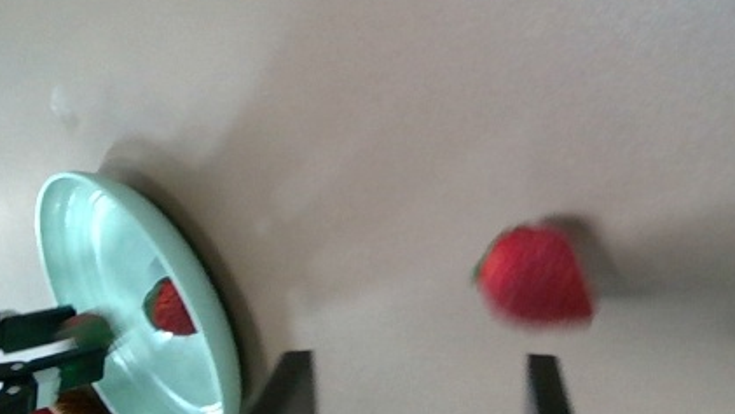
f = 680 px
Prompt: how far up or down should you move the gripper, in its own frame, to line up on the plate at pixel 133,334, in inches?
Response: 4.4 inches down

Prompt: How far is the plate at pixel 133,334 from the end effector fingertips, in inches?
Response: 15.5 inches

